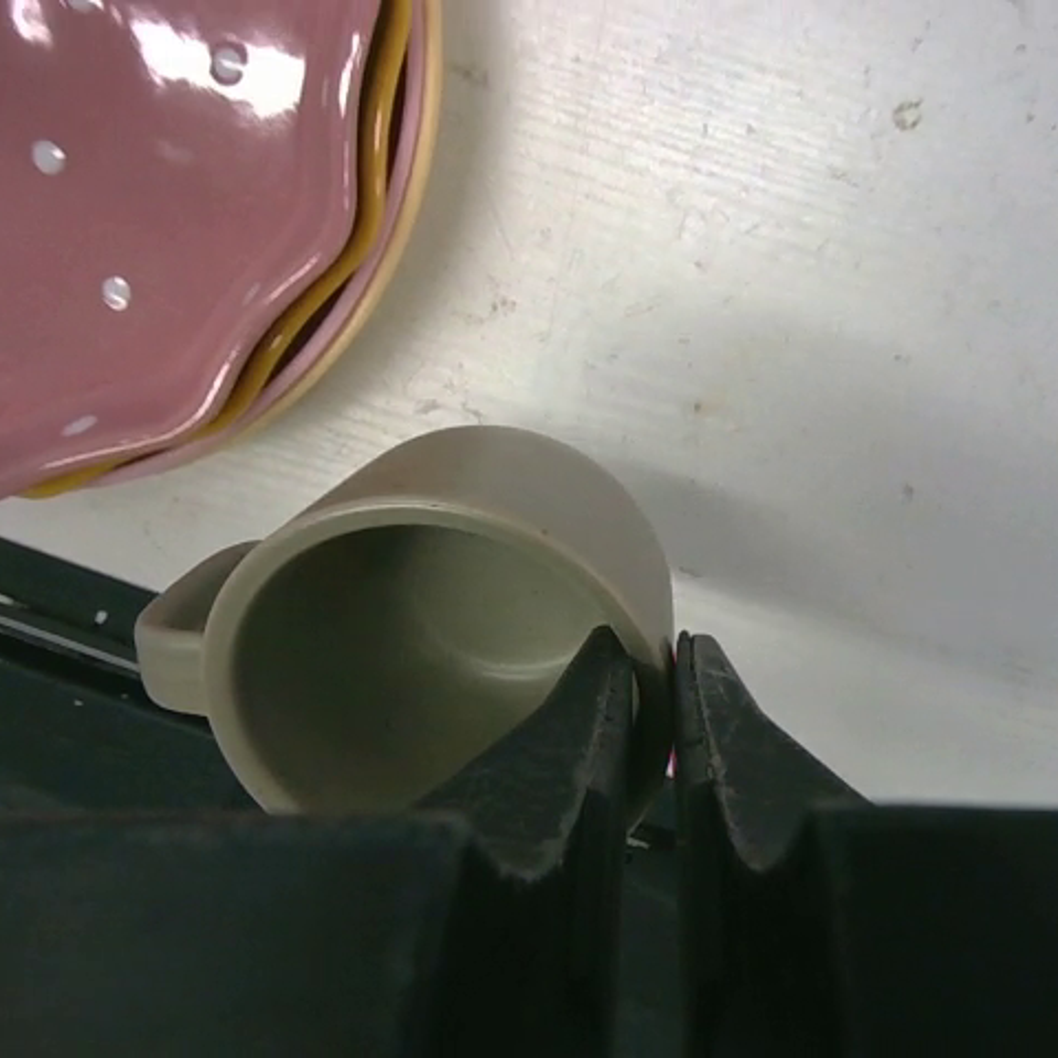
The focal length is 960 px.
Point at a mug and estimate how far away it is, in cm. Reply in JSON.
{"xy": [369, 638], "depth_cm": 16.4}
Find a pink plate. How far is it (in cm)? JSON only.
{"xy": [49, 177], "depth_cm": 19.7}
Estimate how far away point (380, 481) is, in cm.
13.2
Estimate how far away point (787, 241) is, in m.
0.226
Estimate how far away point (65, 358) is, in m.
0.205
